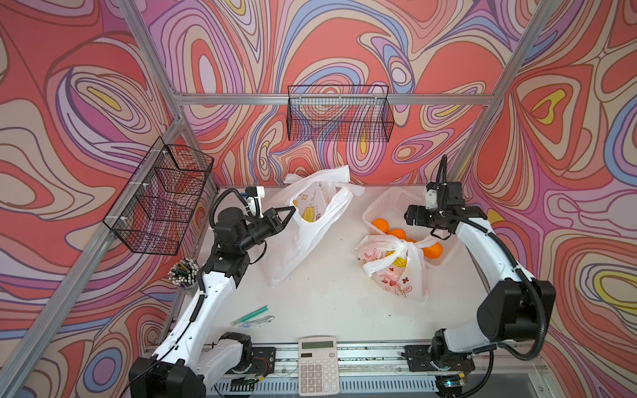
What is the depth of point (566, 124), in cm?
65.5
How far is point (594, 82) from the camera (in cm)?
59.2
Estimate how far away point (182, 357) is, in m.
0.40
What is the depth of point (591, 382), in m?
0.61
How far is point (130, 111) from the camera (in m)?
0.72
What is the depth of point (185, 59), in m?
0.82
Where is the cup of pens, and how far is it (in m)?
(181, 271), 0.771 m
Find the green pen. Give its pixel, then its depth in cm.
(235, 321), 81.2 cm
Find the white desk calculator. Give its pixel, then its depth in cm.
(318, 361), 73.0 cm
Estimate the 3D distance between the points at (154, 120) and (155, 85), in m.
0.12
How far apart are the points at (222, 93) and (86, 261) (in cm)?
67.6
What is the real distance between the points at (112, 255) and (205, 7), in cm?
76.4
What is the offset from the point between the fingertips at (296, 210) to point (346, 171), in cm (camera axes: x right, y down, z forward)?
15.1, -12.2, 5.0
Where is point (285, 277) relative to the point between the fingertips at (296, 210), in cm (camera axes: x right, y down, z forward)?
-4.8, 22.7, 11.5
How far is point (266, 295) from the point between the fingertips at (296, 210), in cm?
32.4
